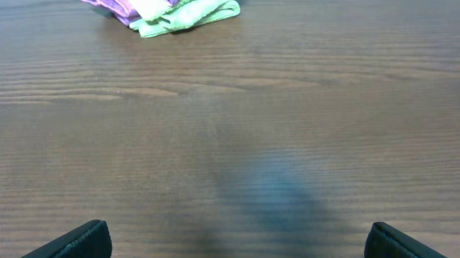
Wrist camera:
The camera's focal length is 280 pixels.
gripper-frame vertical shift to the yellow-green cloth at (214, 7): 6.4 cm up
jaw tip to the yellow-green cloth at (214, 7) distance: 36.7 cm
